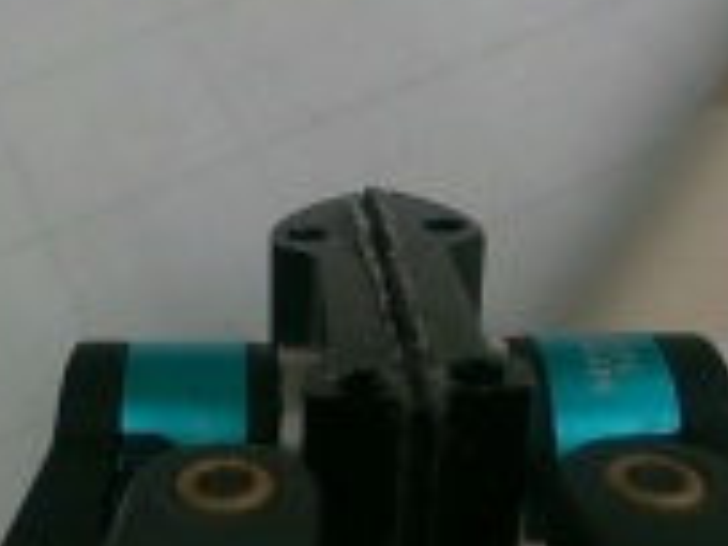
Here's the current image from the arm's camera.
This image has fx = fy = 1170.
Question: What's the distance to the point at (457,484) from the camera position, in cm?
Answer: about 7.3 centimeters

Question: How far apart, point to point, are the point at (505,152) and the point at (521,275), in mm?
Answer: about 18 millimeters

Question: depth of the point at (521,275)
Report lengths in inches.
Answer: about 4.7 inches

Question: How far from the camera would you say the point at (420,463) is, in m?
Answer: about 0.074 meters

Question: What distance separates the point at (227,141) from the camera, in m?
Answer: about 0.129 meters

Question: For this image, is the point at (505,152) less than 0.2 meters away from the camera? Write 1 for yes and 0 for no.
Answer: 1

